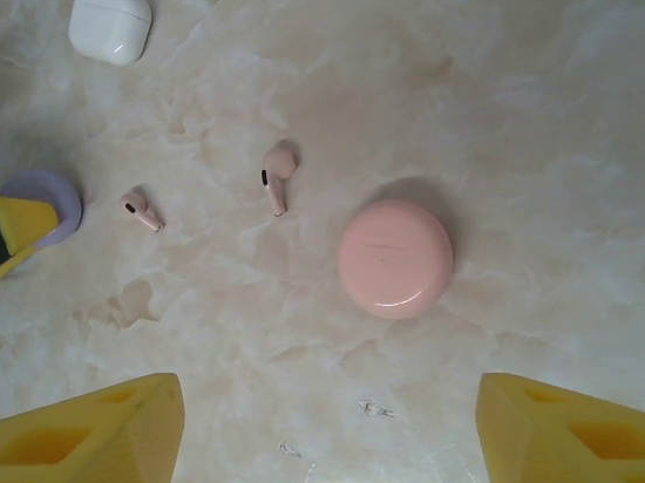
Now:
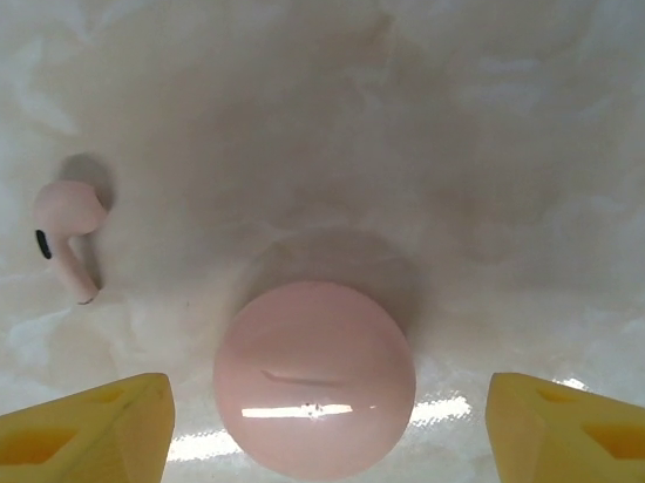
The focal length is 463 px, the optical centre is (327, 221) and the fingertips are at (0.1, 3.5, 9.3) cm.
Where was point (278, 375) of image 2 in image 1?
[369, 243]
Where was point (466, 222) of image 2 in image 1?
[493, 172]
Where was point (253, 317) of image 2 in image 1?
[362, 217]
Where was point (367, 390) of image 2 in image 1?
[420, 255]
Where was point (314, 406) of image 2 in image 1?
[387, 260]
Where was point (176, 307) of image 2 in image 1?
[323, 222]
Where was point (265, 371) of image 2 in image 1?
[363, 241]
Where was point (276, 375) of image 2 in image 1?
[368, 243]
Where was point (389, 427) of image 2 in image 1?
[430, 278]
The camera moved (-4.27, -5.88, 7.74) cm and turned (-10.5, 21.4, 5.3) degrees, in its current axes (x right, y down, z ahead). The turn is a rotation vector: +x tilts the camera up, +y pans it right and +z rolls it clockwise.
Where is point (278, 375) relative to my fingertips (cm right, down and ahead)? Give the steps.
Match in image 1: (369, 243)
Lens distortion: small
Corrected for the turn = (369, 243) rotated by (10.5, -21.4, -5.3) degrees = (190, 160)
Disparity in y = 160 - 375 = -215 px
Pixels from centre = 160 - 221 = -61 px
Depth = (focal length · move down - pixels from centre · move ahead) / disparity = (463 · (-5.88) - (-61) · 7.74) / (-215) = (-2722.44 - (-472.14)) / (-215) = -2250.3 / (-215) = 10.5 cm
Right of the camera = (x - centre x) · depth / focal length = (278 - 327) · 10.5 / 463 = -1.1 cm
Down from the camera = (y - centre y) · depth / focal length = (375 - 221) · 10.5 / 463 = 3.5 cm
Offset = (right, down, depth) - fingertips = (-1.1, 3.5, 10.5) - (0.1, 3.5, 9.3) = (-1.2, 0.0, 1.2) cm
If I closed now, would that point be between the fingertips? maybe
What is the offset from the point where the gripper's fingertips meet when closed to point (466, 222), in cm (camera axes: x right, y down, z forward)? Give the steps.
Match in image 1: (493, 172)
Lens distortion: small
Corrected for the turn = (493, 172) rotated by (10.5, -21.4, -5.3) degrees = (307, 81)
Disparity in x = 307 - 466 = -159 px
Pixels from centre = 307 - 327 = -20 px
Depth = (focal length · move right - pixels from centre · move ahead) / disparity = (463 · (-4.27) - (-20) · 7.74) / (-159) = (-1977.01 - (-154.8)) / (-159) = -1822.21 / (-159) = 11.5 cm
Right of the camera = (x - centre x) · depth / focal length = (466 - 327) · 11.5 / 463 = 3.5 cm
Down from the camera = (y - centre y) · depth / focal length = (222 - 221) · 11.5 / 463 = 0.0 cm
Offset = (right, down, depth) - fingertips = (3.5, 0.0, 11.5) - (0.1, 3.5, 9.3) = (3.4, -3.5, 2.2) cm
If I closed now, would that point be between the fingertips? no
